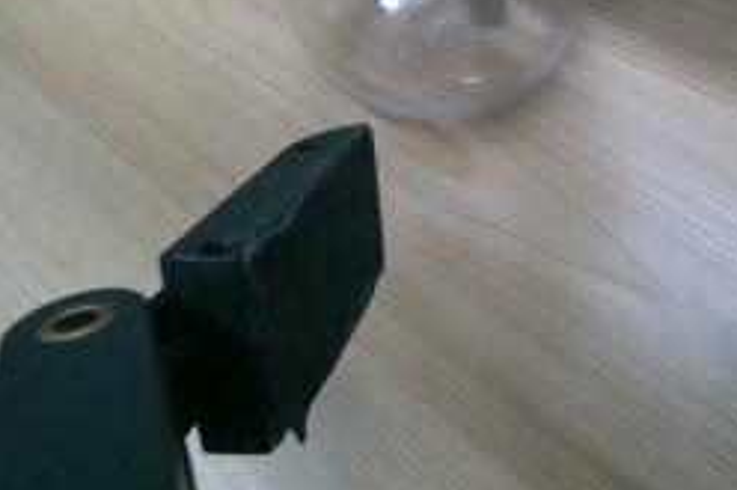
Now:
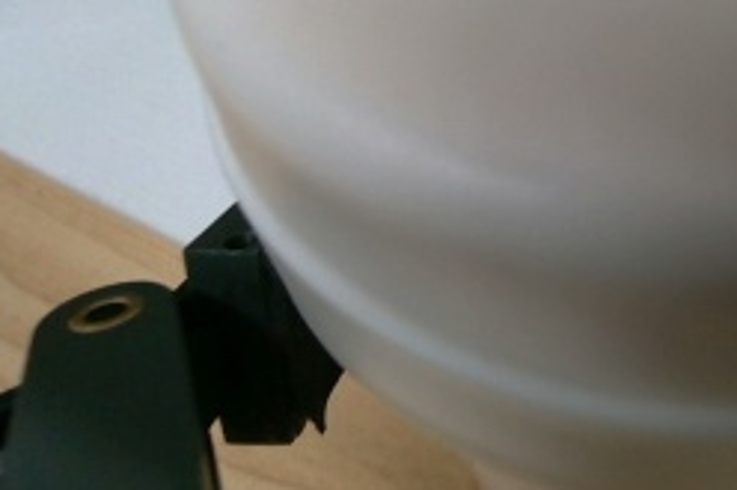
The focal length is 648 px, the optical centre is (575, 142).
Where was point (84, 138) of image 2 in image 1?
out of view
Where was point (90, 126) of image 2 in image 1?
out of view
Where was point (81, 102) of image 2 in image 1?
out of view
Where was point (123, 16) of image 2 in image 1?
out of view
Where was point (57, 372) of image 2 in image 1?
on the gripper
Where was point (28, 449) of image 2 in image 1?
on the gripper
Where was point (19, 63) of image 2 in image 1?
out of view
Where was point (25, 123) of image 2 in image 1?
out of view
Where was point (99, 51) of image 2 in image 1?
out of view
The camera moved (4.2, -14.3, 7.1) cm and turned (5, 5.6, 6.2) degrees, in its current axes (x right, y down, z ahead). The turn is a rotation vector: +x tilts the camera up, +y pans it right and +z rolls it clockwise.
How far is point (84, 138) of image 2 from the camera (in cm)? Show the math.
Same point in image 1: out of view, so can't triangulate
Depth by eye ≈ 19.2 cm
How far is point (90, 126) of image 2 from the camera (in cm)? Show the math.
Same point in image 1: out of view, so can't triangulate
Depth by eye ≈ 19.5 cm
